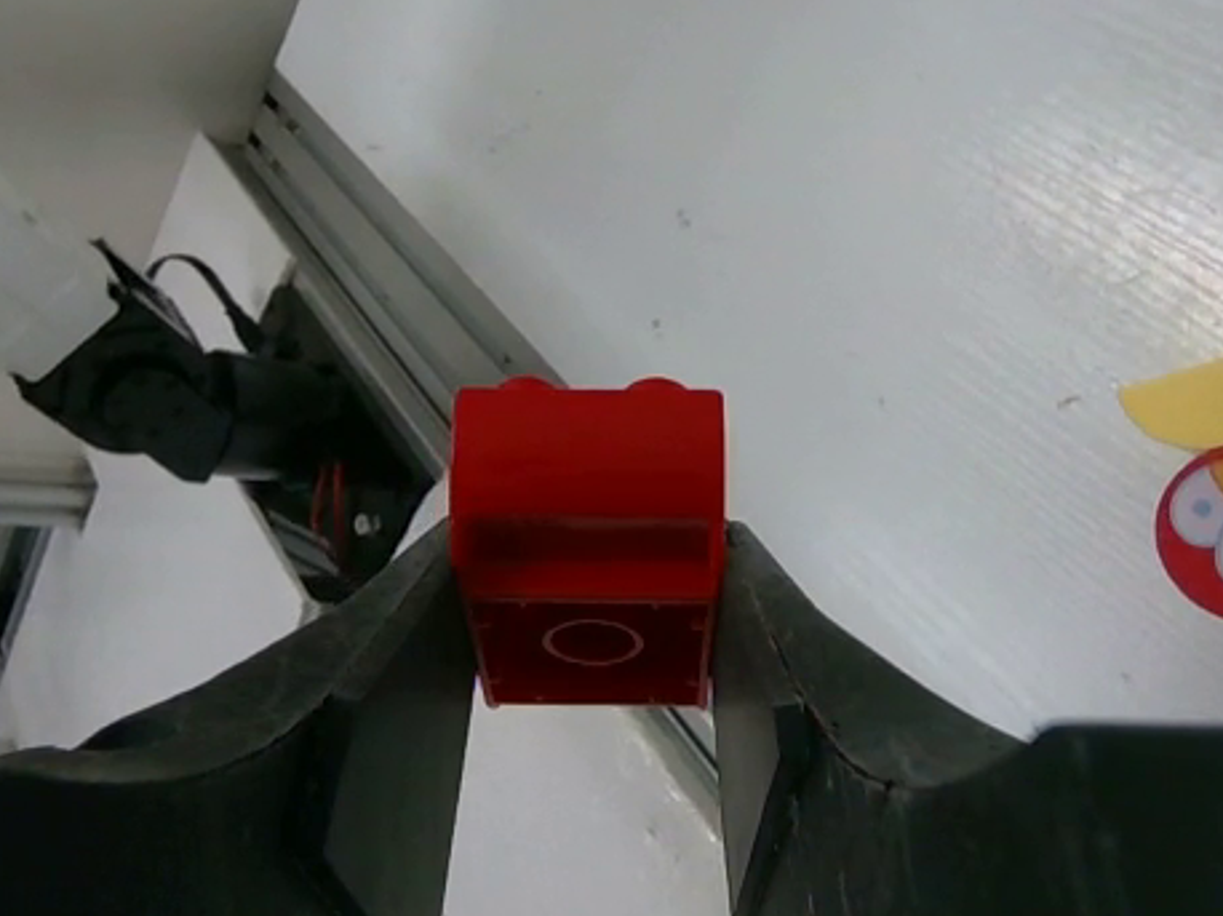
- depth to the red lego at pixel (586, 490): 12.6 centimetres
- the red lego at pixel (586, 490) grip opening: 3.3 centimetres
